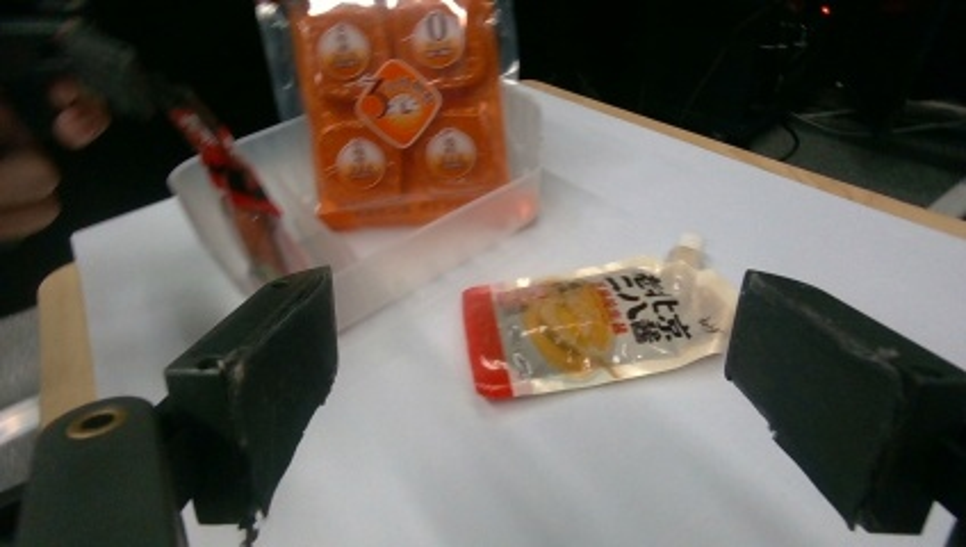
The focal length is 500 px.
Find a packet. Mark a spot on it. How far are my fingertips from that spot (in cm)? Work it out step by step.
Where the fingertips would meet: pixel (521, 301), depth ≈ 11.2 cm
Packet: pixel (609, 324), depth ≈ 28.1 cm
Forward = object depth − fingertip depth = 28.1 − 11.2 = 16.9 cm
Right of the fingertips ≈ 6.3 cm
Down from the fingertips ≈ 2.3 cm
Straight-line distance = √(forward² + right² + down²) = √(16.9² + 6.3² + 2.3²) = 18.2 cm
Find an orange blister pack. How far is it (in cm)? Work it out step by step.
Location: (397, 60)
Edges: (311, 118), (500, 105)
Size in the image = √((500 − 311)² + (118 − 105)²) = 189 px
True size ≈ 14.1 cm
Distance = focal length × true size ÷ size in the image = 500 × 14.1 ÷ 189 = 37.3 cm
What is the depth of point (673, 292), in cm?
30.4
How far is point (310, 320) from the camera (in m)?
0.08
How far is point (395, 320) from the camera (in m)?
0.33
